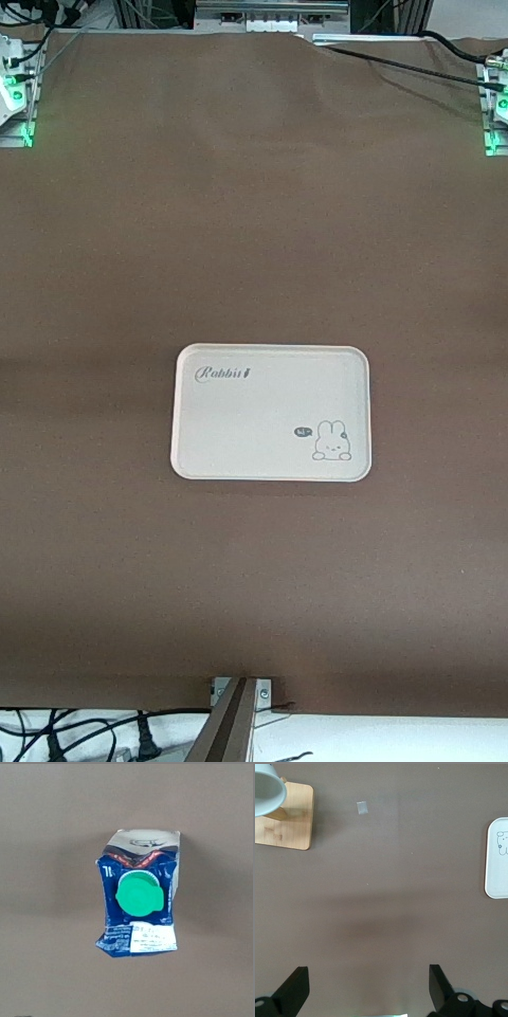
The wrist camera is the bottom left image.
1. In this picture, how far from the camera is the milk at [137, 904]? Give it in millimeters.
It's 313mm away.
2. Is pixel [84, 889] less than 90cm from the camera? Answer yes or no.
yes
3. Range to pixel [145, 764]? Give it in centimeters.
About 44.5cm.
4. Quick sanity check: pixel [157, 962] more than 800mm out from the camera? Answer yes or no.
no
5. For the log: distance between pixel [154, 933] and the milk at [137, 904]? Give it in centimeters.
My estimate is 3.1cm.
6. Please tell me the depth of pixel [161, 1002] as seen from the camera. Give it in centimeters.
Estimated at 51.7cm.
